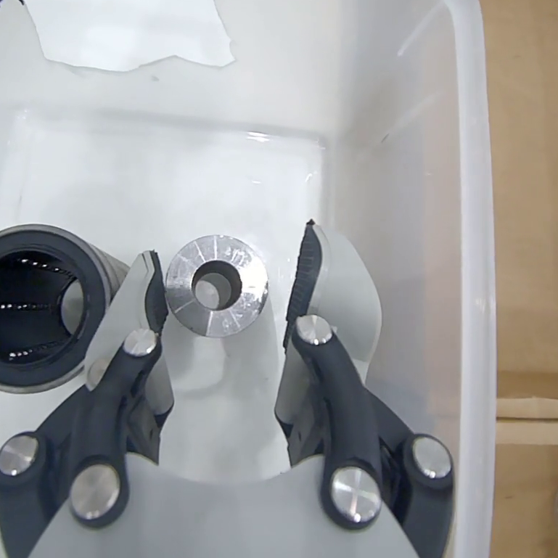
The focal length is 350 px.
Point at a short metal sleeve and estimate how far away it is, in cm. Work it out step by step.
Position in the image: (242, 294)
Endpoints: (180, 322), (253, 249)
Size in the image = sqrt((253 - 180)**2 + (322 - 249)**2) = 103 px
True size ~ 3.8 cm
Depth = focal length * true size / size in the image = 350 * 3.8 / 103 = 12.9 cm
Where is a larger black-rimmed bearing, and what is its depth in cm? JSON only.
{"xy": [19, 313], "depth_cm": 12.5}
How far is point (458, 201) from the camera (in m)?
0.094
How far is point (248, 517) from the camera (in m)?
0.054
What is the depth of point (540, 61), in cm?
21.6
